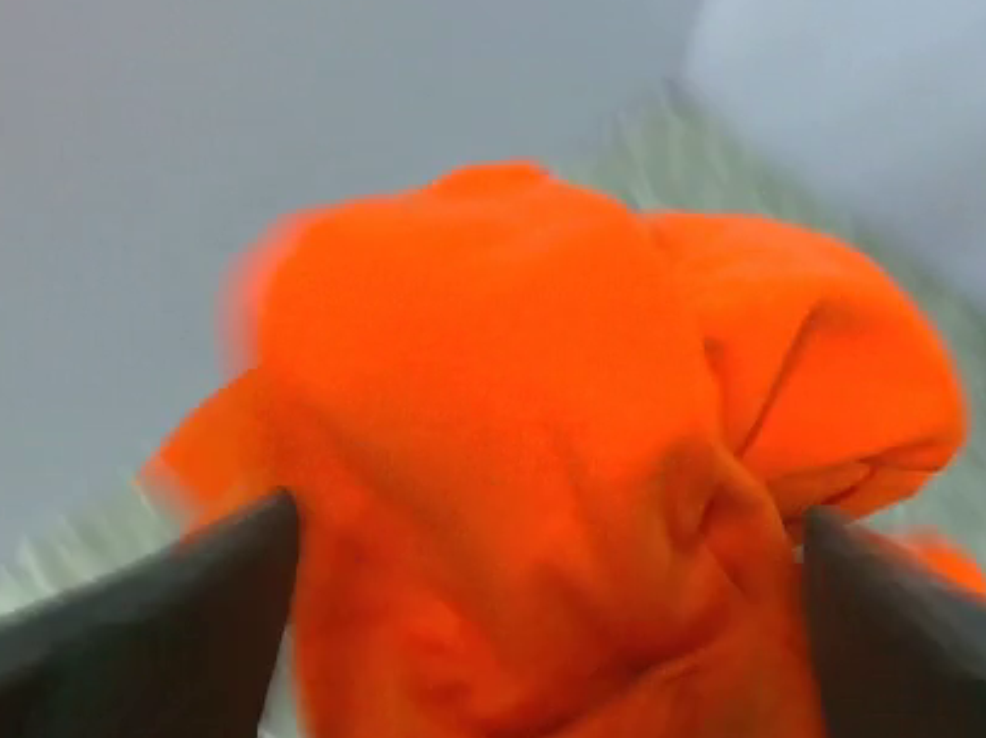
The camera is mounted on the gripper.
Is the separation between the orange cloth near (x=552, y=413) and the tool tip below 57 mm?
yes

